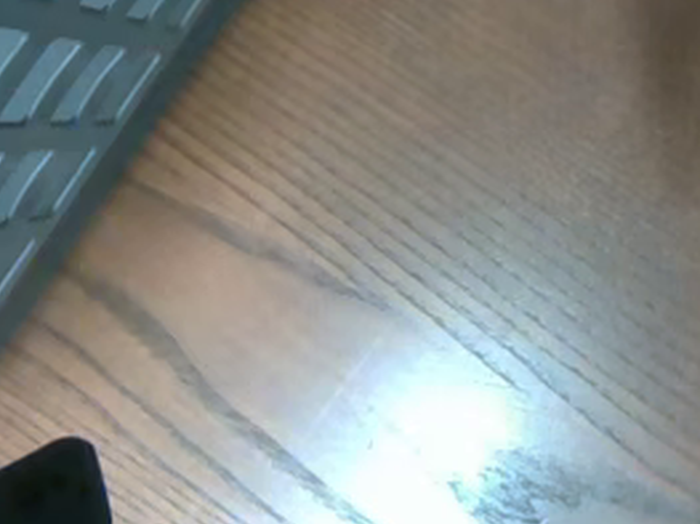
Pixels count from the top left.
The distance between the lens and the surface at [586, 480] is 29 centimeters.
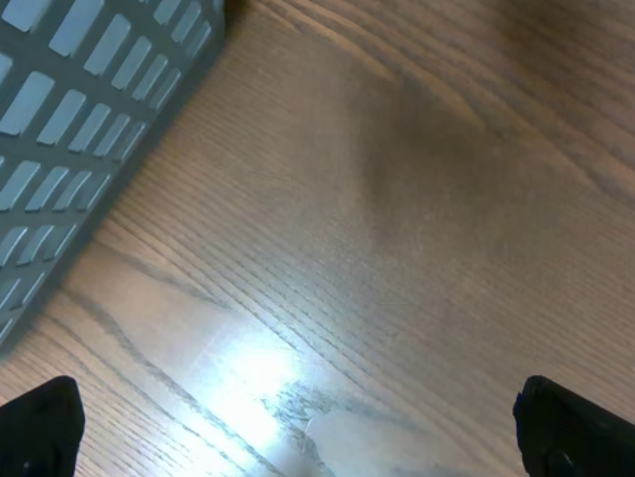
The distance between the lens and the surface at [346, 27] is 30 centimeters.
